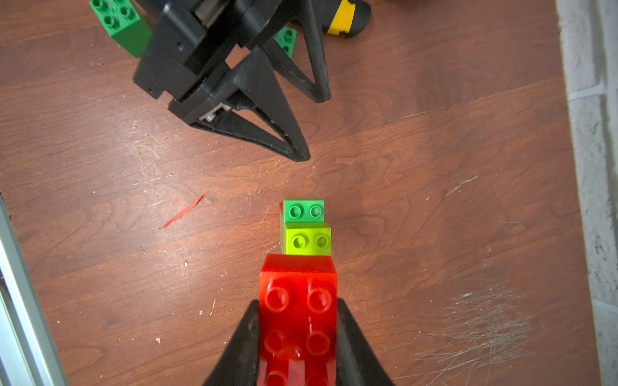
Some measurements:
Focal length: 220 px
Can you measure the spot at (70, 292) to the spot at (540, 184) in cm?
That's roughly 61.6 centimeters.

What's the camera depth reading for the spot at (70, 292) in cm?
Its depth is about 24.1 centimeters.

Tell me the distance from the viewpoint to the spot at (341, 21). In cm, please.
Its depth is about 23.9 centimeters.

distance from camera to the spot at (540, 184) in cm?
I'd say 30.9 centimeters.

